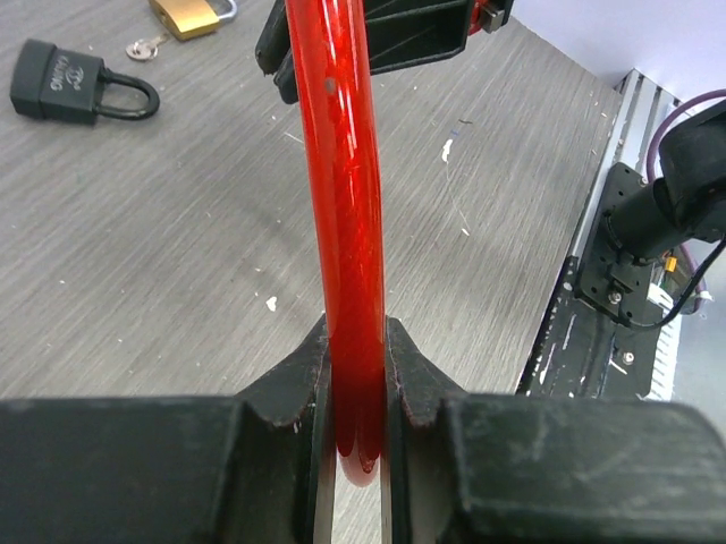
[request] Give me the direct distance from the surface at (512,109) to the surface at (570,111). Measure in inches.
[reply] 3.5 inches
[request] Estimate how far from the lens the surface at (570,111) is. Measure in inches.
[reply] 20.8 inches
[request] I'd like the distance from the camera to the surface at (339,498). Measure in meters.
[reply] 0.275 meters
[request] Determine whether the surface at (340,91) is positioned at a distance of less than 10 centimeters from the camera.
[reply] yes
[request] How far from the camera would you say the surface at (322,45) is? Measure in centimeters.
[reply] 7.0 centimeters
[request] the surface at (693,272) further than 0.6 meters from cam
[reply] no
